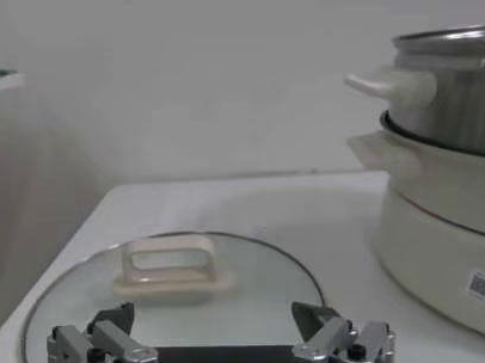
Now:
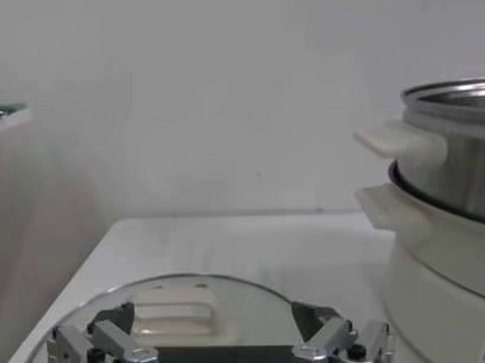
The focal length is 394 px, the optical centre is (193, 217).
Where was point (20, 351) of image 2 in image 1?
[23, 305]
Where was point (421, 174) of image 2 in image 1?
[411, 113]
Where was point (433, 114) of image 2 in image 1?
[422, 52]
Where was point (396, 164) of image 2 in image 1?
[387, 111]
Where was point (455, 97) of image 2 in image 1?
[447, 45]
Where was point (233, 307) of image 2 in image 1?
[230, 259]
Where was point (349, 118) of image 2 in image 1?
[342, 78]
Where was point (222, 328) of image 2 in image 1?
[220, 276]
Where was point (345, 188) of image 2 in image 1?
[339, 148]
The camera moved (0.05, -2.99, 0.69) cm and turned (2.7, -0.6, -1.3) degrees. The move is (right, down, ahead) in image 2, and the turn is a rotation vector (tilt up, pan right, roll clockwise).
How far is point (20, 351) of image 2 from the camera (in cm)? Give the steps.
In image 1: (23, 305)
Lens distortion: small
With the camera's turn undone = (23, 305) rotated by (-2.7, 0.6, 1.3) degrees = (24, 320)
Shift in y = 320 − 351 = -31 px
Pixels from centre = 320 − 217 = 103 px
Depth = (focal length × move down − pixels from centre × move ahead) / shift = (394 × (-2.99) − 103 × 0.69) / (-31) = (-1178.06 − 71.07) / (-31) = -1249.13 / (-31) = 40.3 cm
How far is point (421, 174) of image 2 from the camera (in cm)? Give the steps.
In image 1: (411, 113)
Lens distortion: small
With the camera's turn undone = (411, 113) rotated by (-2.7, 0.6, 1.3) degrees = (416, 137)
Shift in y = 137 − 174 = -37 px
Pixels from centre = 137 − 217 = -80 px
Depth = (focal length × move down − pixels from centre × move ahead) / shift = (394 × (-2.99) − (-80) × 0.69) / (-37) = (-1178.06 − (-55.2)) / (-37) = -1122.86 / (-37) = 30.3 cm
